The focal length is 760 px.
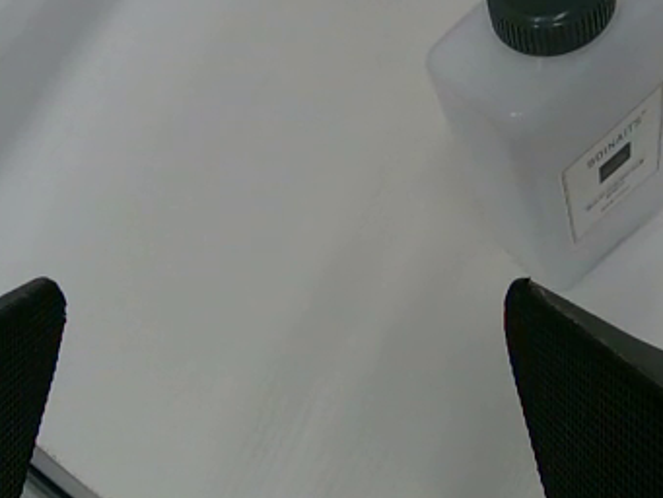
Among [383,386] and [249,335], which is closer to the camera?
[383,386]

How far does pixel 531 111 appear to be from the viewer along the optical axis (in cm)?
22.2

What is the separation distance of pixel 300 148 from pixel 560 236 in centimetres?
17.8

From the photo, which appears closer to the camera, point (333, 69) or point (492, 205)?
point (492, 205)

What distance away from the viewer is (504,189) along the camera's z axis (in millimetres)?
276

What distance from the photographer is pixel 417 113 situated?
16.39 inches

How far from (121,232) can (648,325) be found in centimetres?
29.4

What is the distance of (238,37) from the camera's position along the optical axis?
0.482 metres

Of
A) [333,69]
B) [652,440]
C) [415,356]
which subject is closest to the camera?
[652,440]

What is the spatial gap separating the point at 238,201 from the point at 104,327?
107mm

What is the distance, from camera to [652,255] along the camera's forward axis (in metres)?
0.349

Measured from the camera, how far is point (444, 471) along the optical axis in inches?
13.65

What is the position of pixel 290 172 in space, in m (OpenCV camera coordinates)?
(-0.024, -0.044, 0.432)

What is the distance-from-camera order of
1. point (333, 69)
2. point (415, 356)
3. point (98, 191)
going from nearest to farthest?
point (415, 356) → point (333, 69) → point (98, 191)

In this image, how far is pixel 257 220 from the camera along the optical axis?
0.427m

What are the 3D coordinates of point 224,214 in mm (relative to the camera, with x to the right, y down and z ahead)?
(-62, -20, 437)

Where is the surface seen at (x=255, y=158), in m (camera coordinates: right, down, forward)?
(-0.045, -0.053, 0.444)

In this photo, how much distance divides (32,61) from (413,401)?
0.380m

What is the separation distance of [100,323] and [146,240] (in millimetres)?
56

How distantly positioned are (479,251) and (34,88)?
347 millimetres

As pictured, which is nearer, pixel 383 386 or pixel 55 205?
pixel 383 386

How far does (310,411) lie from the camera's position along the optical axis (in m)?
0.378

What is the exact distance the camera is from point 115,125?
19.35 inches
